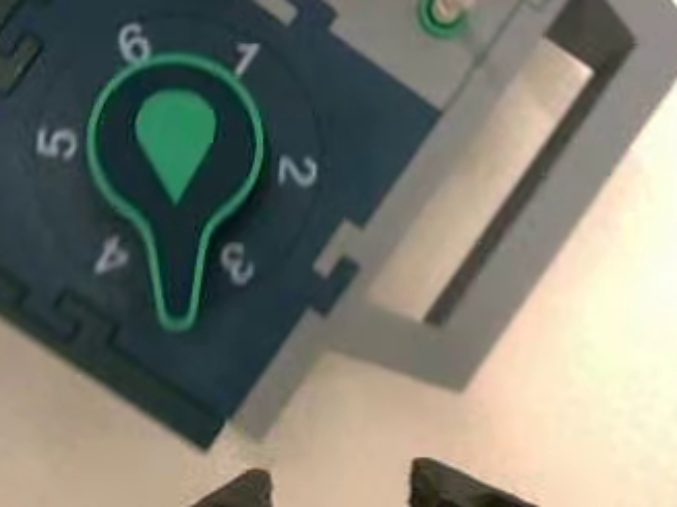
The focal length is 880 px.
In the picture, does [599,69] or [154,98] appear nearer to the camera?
[154,98]

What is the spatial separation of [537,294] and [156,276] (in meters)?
0.165

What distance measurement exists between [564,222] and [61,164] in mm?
133

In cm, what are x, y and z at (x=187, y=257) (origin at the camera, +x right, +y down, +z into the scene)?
(-3.6, 0.1, 20.7)

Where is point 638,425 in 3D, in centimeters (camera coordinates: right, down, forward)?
(11.1, 6.4, 32.7)

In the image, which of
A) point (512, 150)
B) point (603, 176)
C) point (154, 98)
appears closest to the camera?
point (154, 98)

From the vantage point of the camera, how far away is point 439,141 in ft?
0.779

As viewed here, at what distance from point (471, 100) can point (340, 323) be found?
0.224ft

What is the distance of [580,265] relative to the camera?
0.327 meters

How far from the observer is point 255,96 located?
232 millimetres

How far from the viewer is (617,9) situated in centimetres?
24.4

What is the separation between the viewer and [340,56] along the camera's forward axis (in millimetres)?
235

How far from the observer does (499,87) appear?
9.48 inches

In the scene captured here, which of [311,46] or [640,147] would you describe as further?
[640,147]

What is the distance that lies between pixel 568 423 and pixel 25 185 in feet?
0.684

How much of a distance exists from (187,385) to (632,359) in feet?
0.589

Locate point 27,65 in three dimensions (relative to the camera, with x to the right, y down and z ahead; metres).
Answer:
(-0.079, -0.048, 0.225)

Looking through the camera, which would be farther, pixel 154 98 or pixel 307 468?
pixel 307 468

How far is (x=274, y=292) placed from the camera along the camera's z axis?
23.0 cm

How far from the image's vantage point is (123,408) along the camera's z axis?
12.05 inches

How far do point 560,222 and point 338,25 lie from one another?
78 mm

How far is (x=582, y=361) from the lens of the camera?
32.6 cm

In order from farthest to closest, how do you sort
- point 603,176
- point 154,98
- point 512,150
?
point 512,150 → point 603,176 → point 154,98
